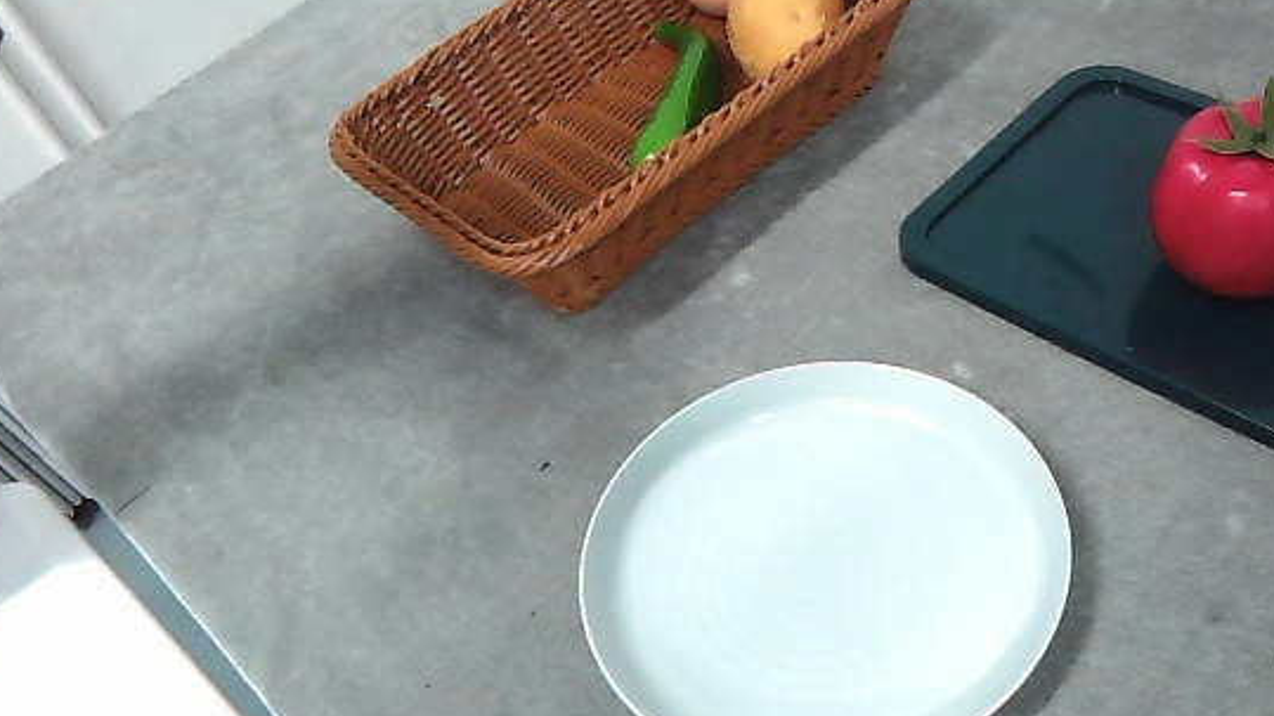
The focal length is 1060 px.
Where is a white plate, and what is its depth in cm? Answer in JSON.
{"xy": [828, 565], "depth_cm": 41.2}
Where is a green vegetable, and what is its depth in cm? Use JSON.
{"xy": [691, 98], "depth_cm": 54.1}
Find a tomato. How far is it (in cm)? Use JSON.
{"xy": [1268, 185], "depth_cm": 39.4}
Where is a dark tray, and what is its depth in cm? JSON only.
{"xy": [1038, 232], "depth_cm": 48.8}
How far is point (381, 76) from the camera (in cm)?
69.5
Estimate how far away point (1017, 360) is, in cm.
45.4
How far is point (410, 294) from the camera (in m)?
0.56
